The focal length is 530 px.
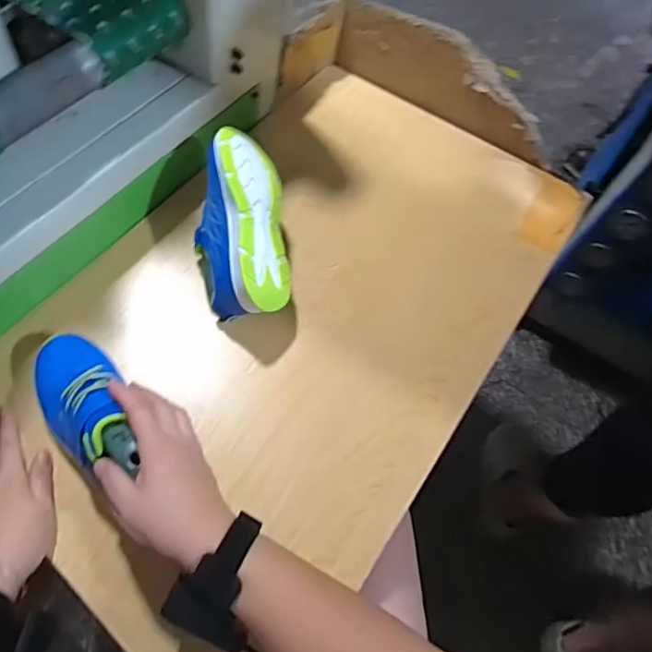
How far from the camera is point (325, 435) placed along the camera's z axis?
2.083 feet

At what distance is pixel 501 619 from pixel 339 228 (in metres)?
0.976

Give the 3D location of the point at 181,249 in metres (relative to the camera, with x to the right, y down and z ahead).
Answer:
(-0.199, -0.105, 0.693)

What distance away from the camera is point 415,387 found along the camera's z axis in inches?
26.44

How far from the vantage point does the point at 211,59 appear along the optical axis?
0.634 m

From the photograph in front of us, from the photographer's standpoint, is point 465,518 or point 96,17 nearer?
point 96,17

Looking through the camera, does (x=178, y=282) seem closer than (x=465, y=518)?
Yes

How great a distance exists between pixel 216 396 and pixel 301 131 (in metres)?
0.449

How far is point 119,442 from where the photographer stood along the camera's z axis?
1.574 feet

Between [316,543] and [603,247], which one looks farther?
[603,247]

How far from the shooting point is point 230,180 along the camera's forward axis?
1.963 feet

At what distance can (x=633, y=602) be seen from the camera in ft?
4.468

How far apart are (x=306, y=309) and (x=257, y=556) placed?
0.331 meters

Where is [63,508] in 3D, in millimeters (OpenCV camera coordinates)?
(-267, 179, 537)

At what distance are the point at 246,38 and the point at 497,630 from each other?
1277 millimetres

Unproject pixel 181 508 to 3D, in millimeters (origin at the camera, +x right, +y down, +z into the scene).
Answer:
(-121, 143, 448)

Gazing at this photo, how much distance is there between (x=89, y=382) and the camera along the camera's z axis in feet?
1.715

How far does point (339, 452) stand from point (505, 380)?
3.394 ft

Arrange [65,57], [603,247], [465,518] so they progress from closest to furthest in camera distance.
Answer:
[65,57]
[603,247]
[465,518]

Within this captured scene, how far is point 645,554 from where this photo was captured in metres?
1.395

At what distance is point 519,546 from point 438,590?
201 millimetres

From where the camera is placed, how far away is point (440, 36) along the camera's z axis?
77.8 cm

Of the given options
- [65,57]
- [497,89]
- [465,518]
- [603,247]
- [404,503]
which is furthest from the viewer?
[465,518]
